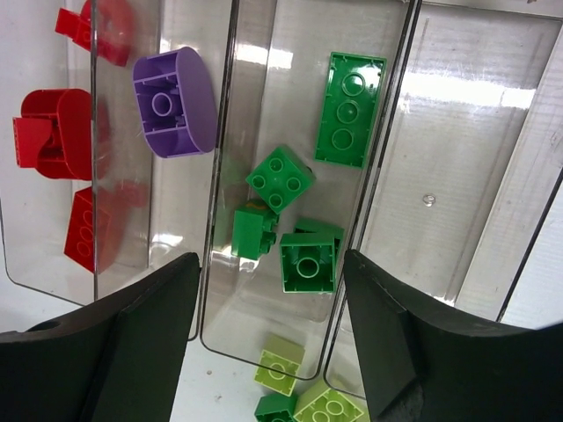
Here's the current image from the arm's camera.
**From the camera's view, which side of the dark green lego at 354,79 faces away from the purple lego at 171,81, left or right, so a sideways reach there won't hit the purple lego at 171,81? Format: JSON**
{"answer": "right"}

**Compared with the purple lego at 171,81, which side edge of the frame is the dark green lego at 354,79 farther from, right or left? Format: JSON**
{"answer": "left"}

